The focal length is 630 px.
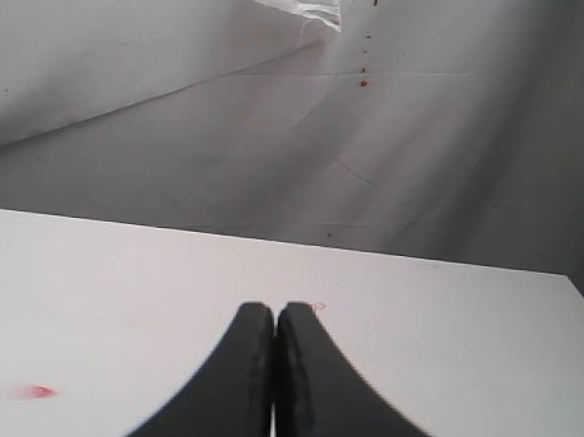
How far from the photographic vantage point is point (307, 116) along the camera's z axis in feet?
3.29

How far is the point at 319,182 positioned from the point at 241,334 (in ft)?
3.12

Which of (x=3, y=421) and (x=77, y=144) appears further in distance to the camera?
(x=77, y=144)

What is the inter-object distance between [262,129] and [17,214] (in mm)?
422

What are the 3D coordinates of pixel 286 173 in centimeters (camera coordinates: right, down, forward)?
(-1.0, -7.4, 103.6)

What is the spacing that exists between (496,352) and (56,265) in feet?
1.38

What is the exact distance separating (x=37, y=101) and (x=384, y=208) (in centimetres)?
58.2

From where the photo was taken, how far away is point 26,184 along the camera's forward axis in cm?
99.1

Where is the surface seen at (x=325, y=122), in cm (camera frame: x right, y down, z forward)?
(5.4, -15.4, 100.9)

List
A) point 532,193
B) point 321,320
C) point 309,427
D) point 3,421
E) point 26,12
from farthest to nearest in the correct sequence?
point 532,193
point 26,12
point 321,320
point 3,421
point 309,427

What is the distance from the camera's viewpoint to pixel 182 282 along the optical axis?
2.012 feet

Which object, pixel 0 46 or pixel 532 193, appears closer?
pixel 0 46

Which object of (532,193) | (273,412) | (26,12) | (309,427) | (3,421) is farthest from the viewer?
(532,193)

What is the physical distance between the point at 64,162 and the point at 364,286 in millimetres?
569

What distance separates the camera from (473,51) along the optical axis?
3.228 ft

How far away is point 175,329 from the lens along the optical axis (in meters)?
0.54

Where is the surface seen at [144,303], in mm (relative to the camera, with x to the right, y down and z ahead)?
(-135, 78, 572)

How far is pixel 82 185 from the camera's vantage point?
1002mm

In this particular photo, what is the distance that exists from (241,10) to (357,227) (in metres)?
0.41

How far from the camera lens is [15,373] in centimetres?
46.5

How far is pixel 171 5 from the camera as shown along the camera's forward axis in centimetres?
91.6

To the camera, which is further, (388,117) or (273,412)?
(388,117)

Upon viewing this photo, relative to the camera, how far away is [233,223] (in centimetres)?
105.9
